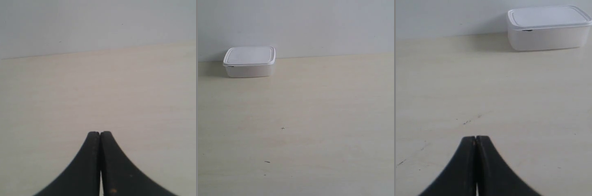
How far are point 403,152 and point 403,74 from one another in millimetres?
220

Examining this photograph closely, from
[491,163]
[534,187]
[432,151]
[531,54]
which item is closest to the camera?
[491,163]

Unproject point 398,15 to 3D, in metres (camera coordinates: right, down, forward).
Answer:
(-0.250, -0.217, 0.591)

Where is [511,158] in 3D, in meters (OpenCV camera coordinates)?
(0.023, 0.082, 0.322)

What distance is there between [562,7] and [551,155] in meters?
0.43

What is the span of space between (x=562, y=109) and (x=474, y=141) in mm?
317

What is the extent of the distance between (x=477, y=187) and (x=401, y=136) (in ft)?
0.93

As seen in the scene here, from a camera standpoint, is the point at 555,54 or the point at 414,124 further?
the point at 555,54

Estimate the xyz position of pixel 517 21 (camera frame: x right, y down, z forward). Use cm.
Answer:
(5.4, -17.8, 54.7)

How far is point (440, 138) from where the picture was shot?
1.149 feet

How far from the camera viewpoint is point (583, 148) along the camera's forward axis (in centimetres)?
33.6

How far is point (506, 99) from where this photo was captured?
16.72 inches

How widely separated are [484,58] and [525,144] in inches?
10.44

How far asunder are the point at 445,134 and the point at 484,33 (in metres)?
0.39

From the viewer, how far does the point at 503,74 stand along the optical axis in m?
0.49

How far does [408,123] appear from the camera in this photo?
377 millimetres

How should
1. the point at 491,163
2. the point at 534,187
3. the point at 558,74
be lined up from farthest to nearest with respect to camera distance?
the point at 558,74
the point at 534,187
the point at 491,163

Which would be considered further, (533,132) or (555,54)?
(555,54)

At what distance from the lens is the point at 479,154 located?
96 millimetres

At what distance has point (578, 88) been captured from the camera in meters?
0.45

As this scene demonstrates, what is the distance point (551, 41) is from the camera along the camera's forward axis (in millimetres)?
551

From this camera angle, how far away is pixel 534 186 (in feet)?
0.95
